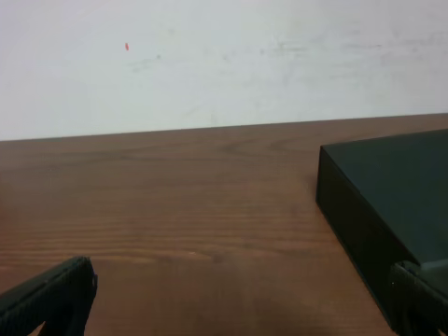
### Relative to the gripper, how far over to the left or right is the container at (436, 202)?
Right: 16.1 cm.

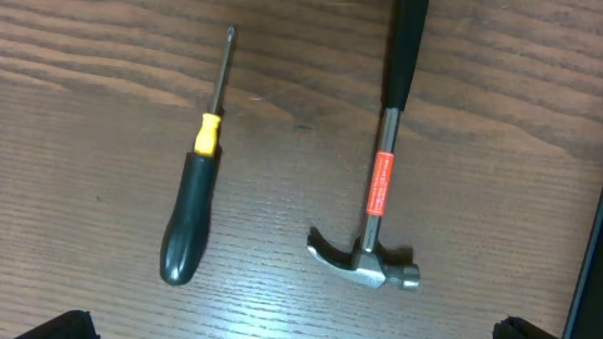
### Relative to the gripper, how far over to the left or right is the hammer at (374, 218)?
Right: 4.5 cm.

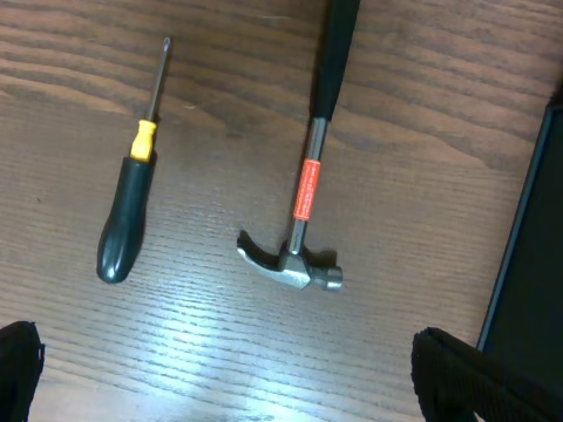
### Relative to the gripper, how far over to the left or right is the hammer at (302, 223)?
Right: 4.4 cm.

